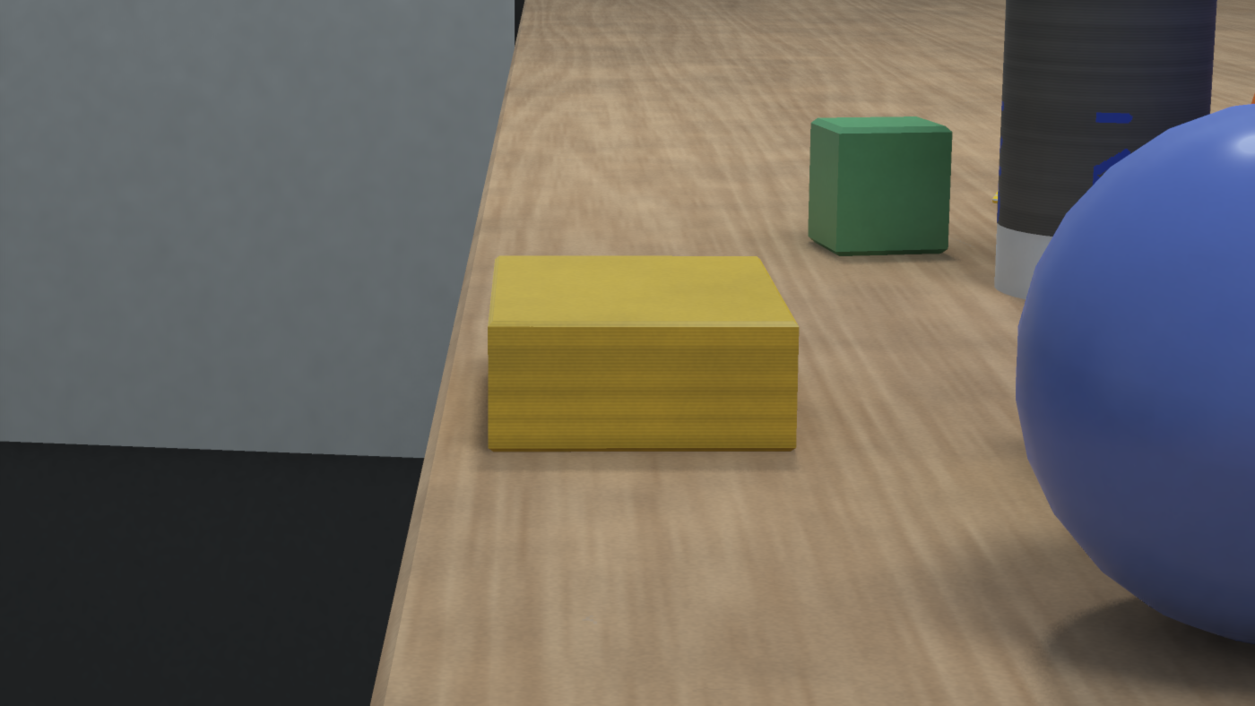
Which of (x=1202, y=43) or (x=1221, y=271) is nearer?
(x=1221, y=271)

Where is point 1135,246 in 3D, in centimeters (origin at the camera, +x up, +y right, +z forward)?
(1.2, 5.8, 26.3)

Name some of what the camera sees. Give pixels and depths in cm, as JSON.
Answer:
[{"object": "box", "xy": [640, 356], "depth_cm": 37.2}]

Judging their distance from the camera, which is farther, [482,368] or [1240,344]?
[482,368]

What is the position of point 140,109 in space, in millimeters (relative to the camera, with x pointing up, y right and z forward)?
(369, -739, 3485)

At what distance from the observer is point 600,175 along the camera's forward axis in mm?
718

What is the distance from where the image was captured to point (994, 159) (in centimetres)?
76.7

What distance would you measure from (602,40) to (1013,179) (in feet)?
2.585

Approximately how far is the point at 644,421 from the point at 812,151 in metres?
0.224

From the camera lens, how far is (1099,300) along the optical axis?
265 mm

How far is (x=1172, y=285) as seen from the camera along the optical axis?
258 mm

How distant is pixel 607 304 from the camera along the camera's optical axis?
38.6 cm

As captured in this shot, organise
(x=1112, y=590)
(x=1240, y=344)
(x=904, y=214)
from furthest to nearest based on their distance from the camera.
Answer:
(x=904, y=214) → (x=1112, y=590) → (x=1240, y=344)

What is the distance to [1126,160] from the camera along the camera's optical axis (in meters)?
0.279

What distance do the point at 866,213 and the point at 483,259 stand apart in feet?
0.312

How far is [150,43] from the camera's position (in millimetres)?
3462

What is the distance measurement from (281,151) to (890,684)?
3.267 m

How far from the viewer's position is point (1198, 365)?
254mm
